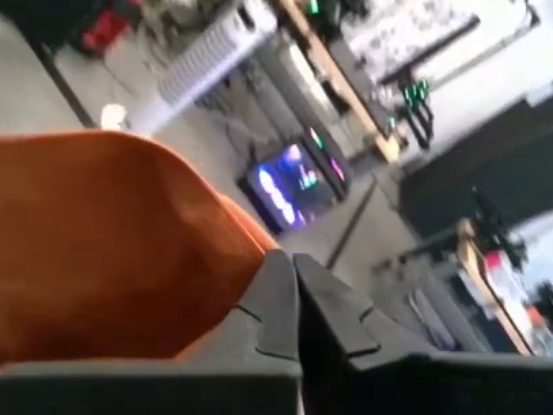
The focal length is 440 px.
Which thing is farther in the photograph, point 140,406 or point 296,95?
point 296,95

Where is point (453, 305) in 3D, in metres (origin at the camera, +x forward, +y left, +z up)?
(3.388, -1.312, -0.729)

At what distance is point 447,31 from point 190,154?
2.098 meters

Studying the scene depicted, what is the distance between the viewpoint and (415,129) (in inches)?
128.20

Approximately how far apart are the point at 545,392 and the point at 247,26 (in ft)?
6.320

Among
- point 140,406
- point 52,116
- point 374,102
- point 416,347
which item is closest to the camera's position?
point 140,406

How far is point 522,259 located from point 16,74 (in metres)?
3.486

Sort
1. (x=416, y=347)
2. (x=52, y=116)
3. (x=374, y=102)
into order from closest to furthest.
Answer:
(x=416, y=347) < (x=52, y=116) < (x=374, y=102)

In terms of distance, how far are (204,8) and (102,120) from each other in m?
1.755

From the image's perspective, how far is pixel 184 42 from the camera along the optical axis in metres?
3.183

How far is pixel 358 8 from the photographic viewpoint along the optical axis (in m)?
3.032

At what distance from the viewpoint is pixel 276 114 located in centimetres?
329.1

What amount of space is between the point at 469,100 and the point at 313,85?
1280 mm

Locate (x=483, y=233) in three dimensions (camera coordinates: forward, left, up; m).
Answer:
(3.542, -1.606, -0.199)

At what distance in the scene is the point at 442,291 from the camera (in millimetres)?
3399

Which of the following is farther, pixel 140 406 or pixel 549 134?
pixel 549 134

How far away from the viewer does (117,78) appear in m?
2.418

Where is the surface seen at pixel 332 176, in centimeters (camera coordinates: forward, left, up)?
(279.3, -34.4, 19.8)

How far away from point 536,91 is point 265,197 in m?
2.154

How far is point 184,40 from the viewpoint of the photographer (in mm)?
3198

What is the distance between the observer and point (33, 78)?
1938 millimetres

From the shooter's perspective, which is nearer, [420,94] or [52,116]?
[52,116]

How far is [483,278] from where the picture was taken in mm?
3143
